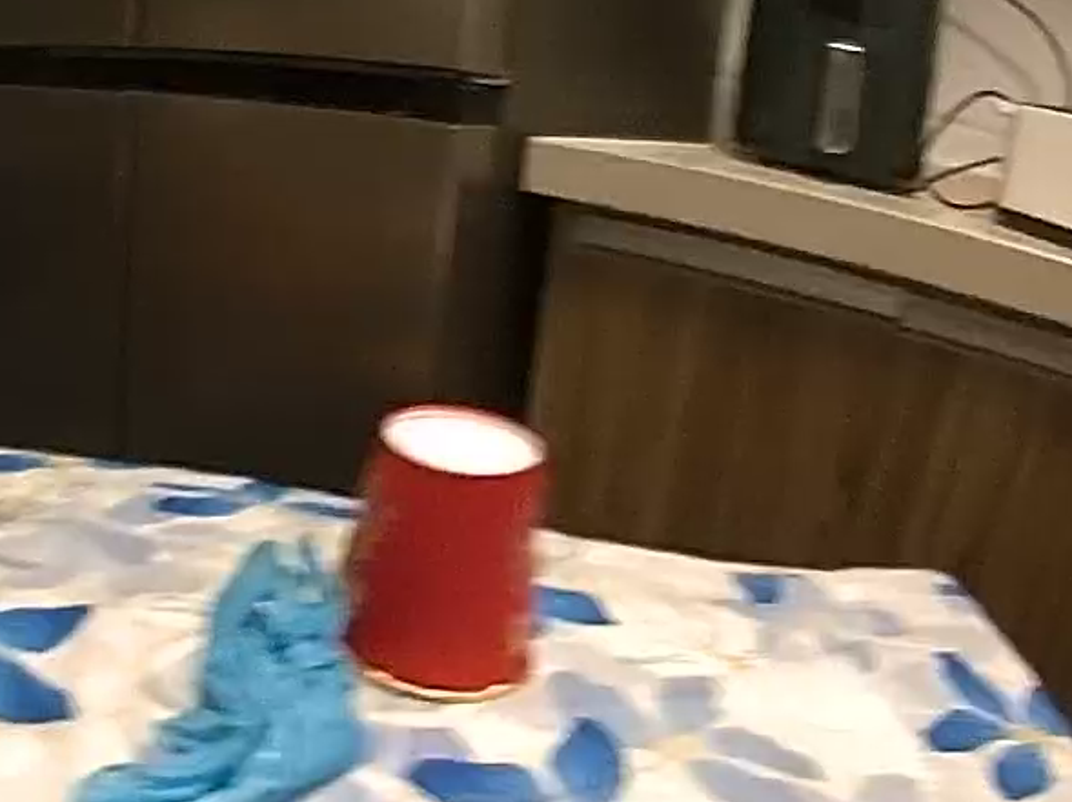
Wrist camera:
Query: Suppose the picture is mirrored top-to-bottom. Is the red paper cup then to the left or right of the crumpled blue glove?
Result: Right
Query: In standard image coordinates, is the x value of the crumpled blue glove less than half the image width?
Result: Yes
Query: Reading the image line by line, starting at the top like a page of text, which of the crumpled blue glove or the red paper cup comes earlier?
Result: The red paper cup
Query: If the photo were a map with north at the top, would the red paper cup be south of the crumpled blue glove?
Result: No
